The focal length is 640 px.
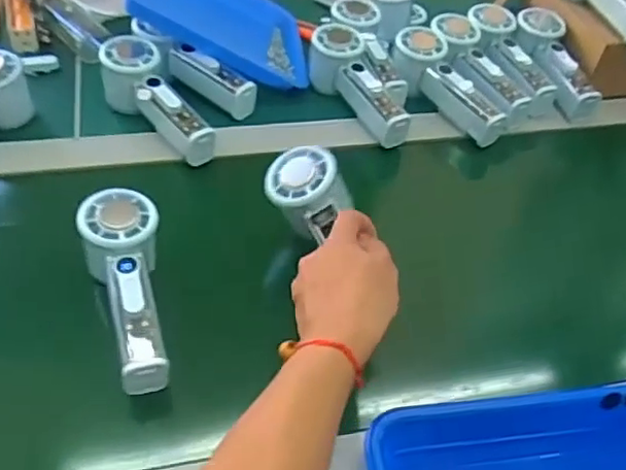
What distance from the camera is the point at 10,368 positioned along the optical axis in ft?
3.961

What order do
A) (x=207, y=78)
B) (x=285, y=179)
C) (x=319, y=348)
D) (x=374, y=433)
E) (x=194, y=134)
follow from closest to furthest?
1. (x=319, y=348)
2. (x=374, y=433)
3. (x=285, y=179)
4. (x=194, y=134)
5. (x=207, y=78)

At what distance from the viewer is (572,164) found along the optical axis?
0.763 m

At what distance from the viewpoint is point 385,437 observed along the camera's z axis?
411mm

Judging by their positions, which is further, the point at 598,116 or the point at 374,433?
the point at 598,116

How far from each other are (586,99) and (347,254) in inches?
16.01

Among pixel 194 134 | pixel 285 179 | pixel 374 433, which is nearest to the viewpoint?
pixel 374 433

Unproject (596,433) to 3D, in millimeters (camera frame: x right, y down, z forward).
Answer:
(196, 137, 441)

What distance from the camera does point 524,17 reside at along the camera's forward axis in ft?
2.406

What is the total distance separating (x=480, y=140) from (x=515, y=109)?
4.8 centimetres

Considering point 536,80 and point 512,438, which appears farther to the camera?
point 536,80

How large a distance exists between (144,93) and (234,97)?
87 millimetres

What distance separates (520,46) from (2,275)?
0.978 metres

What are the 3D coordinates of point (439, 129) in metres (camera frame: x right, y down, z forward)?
(0.136, -0.114, 0.688)

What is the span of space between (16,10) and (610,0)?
649 millimetres

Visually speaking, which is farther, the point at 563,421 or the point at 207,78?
the point at 207,78

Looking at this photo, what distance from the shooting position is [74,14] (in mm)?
738

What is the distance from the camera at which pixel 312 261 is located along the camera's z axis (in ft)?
1.397

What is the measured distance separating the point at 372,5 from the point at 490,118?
20.0cm

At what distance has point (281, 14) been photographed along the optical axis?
2.530 ft

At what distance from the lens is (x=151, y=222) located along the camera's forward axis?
0.486 meters

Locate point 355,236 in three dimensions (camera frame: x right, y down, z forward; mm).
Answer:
(30, 1, 442)

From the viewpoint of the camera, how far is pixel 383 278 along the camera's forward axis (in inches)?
15.87
